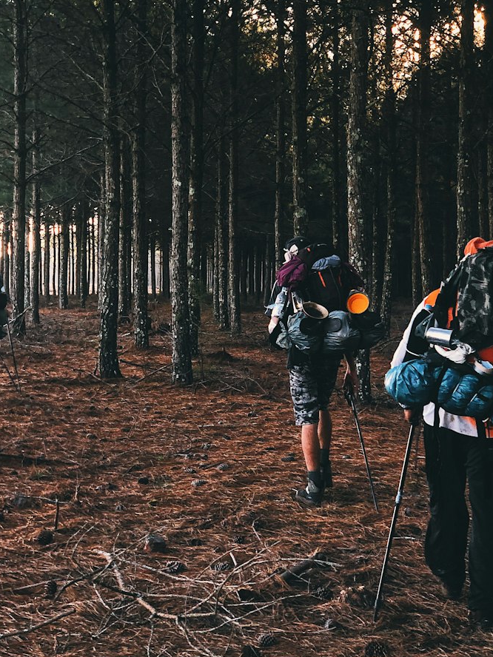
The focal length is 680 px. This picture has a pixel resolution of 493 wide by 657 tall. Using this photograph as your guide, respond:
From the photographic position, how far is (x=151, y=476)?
7157 millimetres

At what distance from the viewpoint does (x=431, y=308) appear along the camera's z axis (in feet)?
13.9

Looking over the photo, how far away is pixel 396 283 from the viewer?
43.9 m

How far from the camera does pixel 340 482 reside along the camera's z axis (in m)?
6.90

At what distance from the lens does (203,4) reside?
14.5 m

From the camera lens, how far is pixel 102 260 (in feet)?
43.5

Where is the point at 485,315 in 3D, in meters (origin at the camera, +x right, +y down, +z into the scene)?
(1.38, -0.08, 3.88)

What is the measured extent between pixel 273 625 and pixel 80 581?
4.58 feet

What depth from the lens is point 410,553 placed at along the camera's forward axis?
509cm

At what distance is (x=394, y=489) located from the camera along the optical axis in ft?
21.8

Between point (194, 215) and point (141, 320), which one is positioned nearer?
point (194, 215)

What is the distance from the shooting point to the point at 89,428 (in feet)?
30.6

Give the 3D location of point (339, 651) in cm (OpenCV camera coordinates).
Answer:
(51, 176, 374)

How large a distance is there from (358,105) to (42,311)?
23.9 m

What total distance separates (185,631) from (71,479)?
11.2 feet

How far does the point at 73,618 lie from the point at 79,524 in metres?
1.60

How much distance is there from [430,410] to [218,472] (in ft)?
11.5

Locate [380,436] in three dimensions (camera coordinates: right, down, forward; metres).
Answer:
(1.78, 1.43, 9.03)

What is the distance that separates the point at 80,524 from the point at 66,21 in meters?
14.9

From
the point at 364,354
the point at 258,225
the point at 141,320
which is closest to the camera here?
the point at 364,354

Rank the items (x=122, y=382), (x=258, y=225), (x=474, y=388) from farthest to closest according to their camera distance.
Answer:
(x=258, y=225)
(x=122, y=382)
(x=474, y=388)

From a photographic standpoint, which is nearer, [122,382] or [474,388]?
[474,388]

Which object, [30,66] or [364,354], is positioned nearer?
[364,354]
